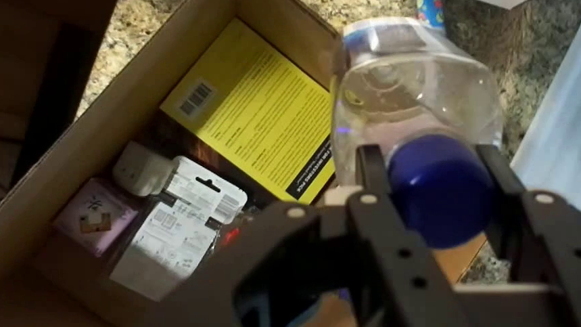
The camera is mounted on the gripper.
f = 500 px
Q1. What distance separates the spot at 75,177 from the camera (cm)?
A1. Estimated at 50.3 centimetres.

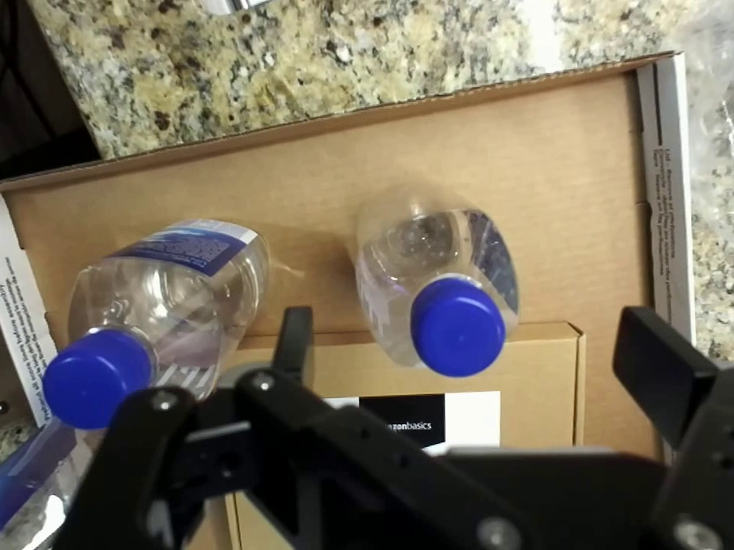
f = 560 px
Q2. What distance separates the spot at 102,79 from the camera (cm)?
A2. Estimated at 33.5 centimetres.

